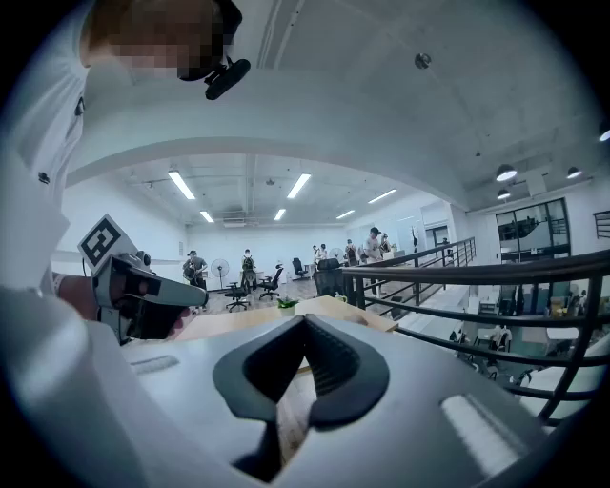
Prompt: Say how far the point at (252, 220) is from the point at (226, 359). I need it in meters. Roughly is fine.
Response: 5.5m

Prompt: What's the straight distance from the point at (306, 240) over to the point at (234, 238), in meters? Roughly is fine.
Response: 2.7m

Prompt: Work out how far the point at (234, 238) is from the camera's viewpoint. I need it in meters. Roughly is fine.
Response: 5.0m

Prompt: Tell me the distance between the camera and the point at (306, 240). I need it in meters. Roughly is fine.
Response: 5.4m

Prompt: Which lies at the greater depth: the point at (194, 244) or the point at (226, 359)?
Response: the point at (194, 244)

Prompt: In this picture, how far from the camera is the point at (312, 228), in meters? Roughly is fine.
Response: 5.5m

